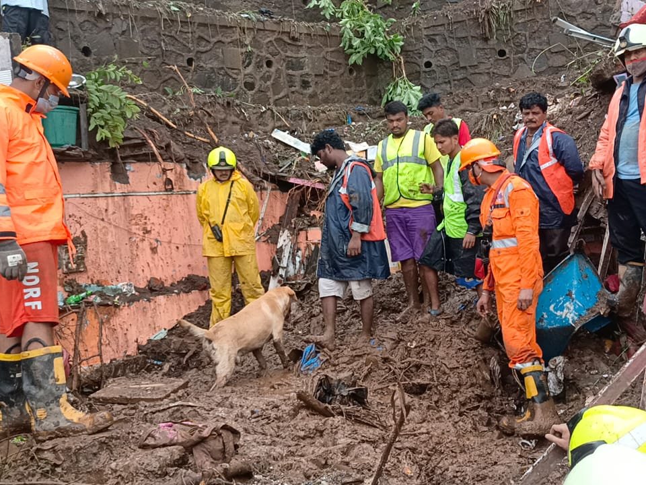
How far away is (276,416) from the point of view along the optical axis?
186 inches

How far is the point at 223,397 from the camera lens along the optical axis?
5392 mm

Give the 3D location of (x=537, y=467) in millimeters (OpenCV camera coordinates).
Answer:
(1042, 1092, 3255)

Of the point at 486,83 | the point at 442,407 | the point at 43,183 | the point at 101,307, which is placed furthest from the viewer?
the point at 486,83

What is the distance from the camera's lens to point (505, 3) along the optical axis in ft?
34.6

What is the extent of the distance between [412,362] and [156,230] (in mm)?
3624

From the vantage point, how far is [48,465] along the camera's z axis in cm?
387

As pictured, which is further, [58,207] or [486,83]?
[486,83]

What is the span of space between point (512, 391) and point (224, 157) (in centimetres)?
382

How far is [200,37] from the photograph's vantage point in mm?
10158

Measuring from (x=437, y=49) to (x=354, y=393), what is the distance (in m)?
7.69

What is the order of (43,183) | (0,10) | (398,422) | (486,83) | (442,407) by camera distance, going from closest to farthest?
1. (398,422)
2. (43,183)
3. (442,407)
4. (0,10)
5. (486,83)

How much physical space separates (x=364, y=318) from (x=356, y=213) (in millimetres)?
1010

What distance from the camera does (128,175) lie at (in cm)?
788

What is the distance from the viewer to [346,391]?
510 centimetres

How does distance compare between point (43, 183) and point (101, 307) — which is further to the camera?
point (101, 307)

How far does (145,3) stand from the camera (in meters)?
9.79

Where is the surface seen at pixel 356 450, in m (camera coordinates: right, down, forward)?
(0.21, 1.29, 4.23)

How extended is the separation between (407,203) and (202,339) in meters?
2.33

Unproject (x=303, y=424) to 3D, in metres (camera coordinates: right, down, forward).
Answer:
(-0.13, 1.21, 4.56)

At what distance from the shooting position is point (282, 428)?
14.8ft

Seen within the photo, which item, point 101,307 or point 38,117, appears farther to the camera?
point 101,307

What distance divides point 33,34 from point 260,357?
5027 millimetres
